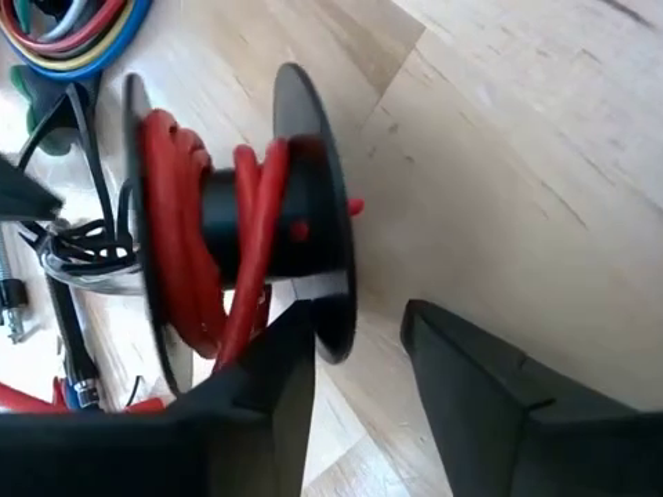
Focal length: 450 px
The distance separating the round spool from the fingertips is 0.03m.
